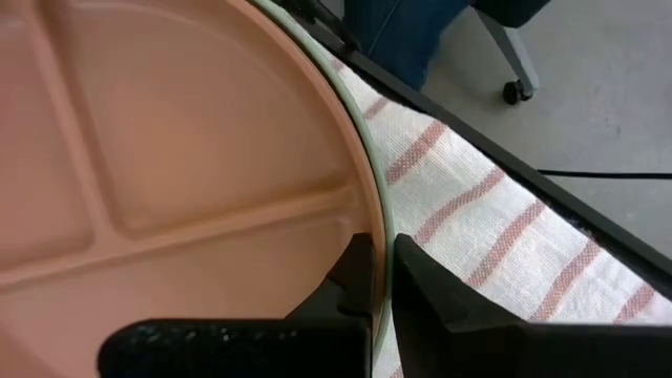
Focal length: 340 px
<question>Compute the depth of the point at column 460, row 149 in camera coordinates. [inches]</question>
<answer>6 inches</answer>
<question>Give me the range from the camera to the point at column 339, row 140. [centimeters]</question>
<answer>11 centimeters</answer>
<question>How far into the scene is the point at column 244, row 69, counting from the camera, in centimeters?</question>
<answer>11 centimeters</answer>
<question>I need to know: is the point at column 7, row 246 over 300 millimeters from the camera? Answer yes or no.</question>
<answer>no</answer>
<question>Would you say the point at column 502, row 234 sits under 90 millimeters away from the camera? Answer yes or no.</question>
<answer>no</answer>
